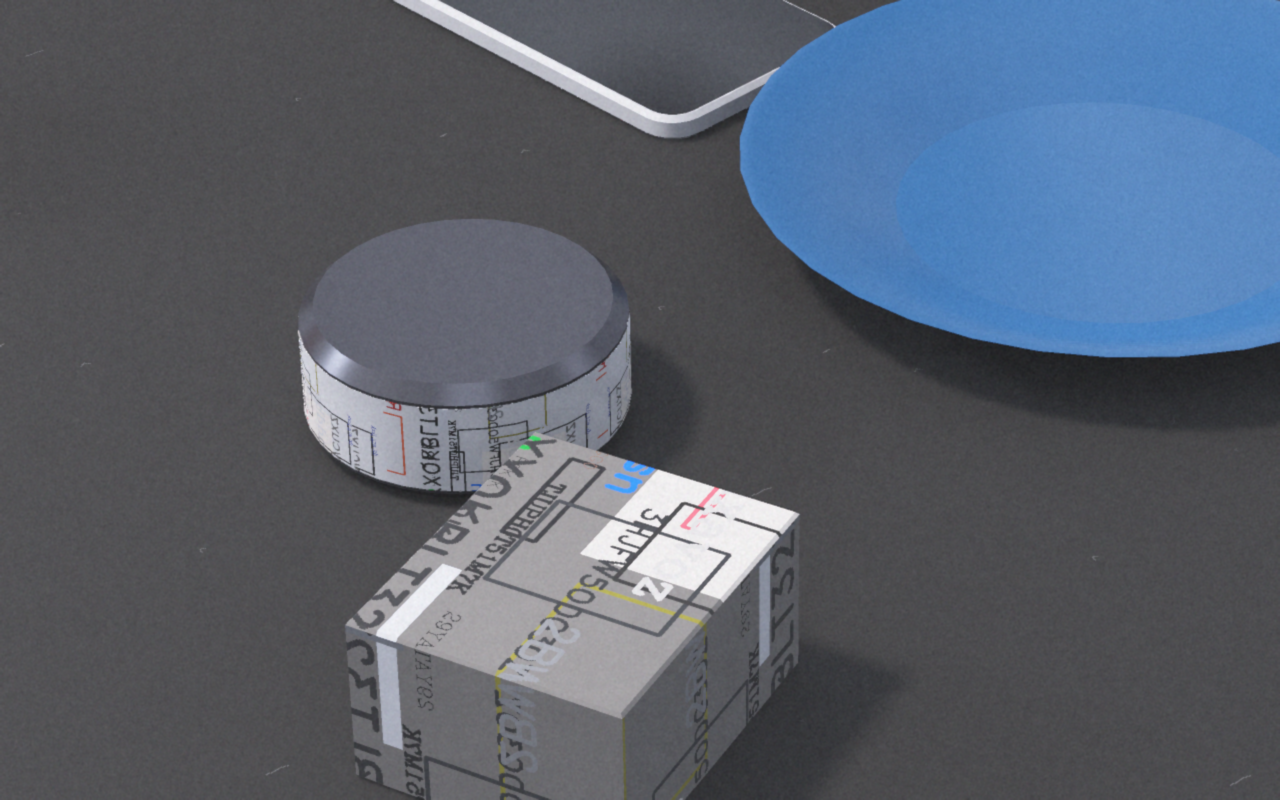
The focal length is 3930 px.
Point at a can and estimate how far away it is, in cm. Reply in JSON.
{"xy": [462, 352], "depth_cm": 98.6}
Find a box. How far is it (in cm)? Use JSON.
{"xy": [575, 635], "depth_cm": 87.4}
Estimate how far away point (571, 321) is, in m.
1.00
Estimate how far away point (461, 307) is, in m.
1.00
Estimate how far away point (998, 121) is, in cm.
113.5
